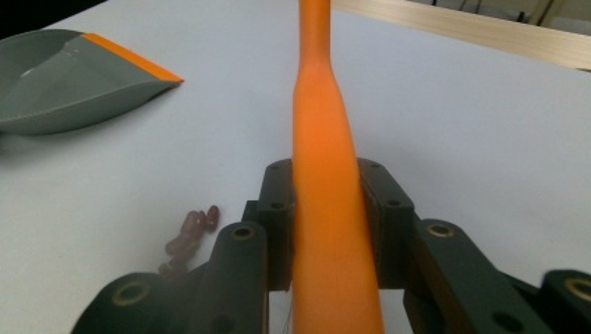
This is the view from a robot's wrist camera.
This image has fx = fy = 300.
nearer item, the spot at <324, 277> vs the spot at <21, 63> - The spot at <324, 277>.
deeper of the spot at <495, 45> and the spot at <160, 169> - The spot at <495, 45>.
dist the spot at <160, 169> to the spot at <324, 277> - 17 cm.
depth to the spot at <48, 34> - 32 cm.
depth to the spot at <360, 70> - 26 cm.
viewer distance to the spot at <537, 20> - 110 cm.
Distance (the spot at <537, 20>, the spot at <495, 45>) - 114 cm.
